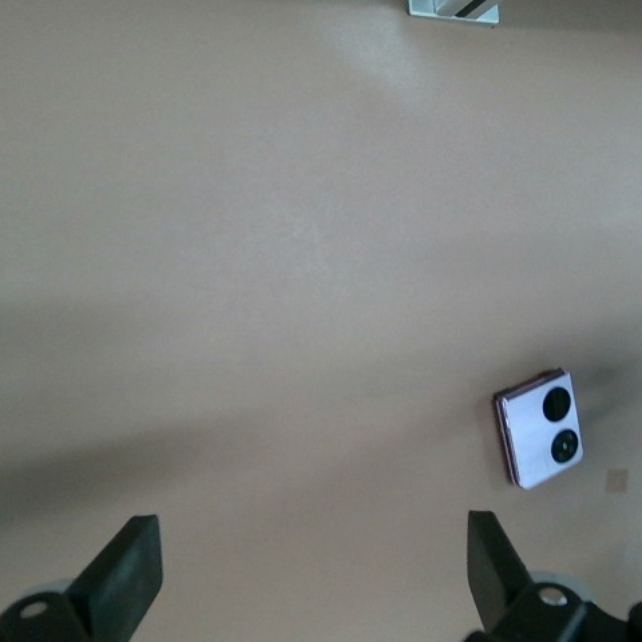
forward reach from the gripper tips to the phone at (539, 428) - 27.5 centimeters
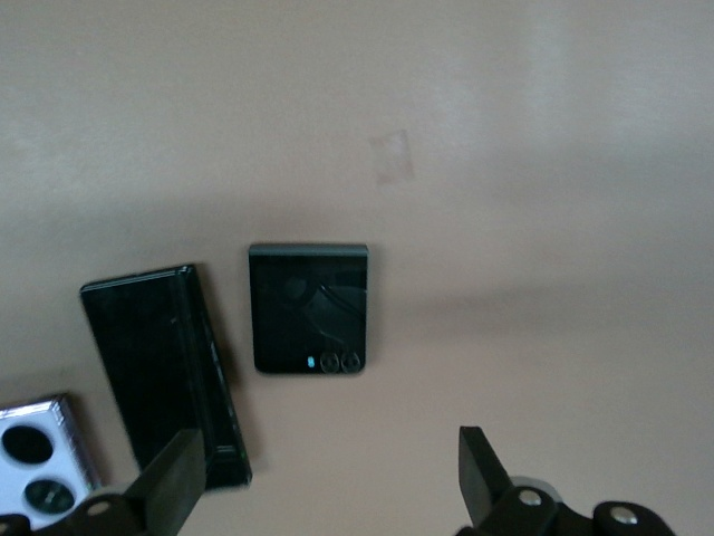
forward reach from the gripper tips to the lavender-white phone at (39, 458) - 11.1 centimeters
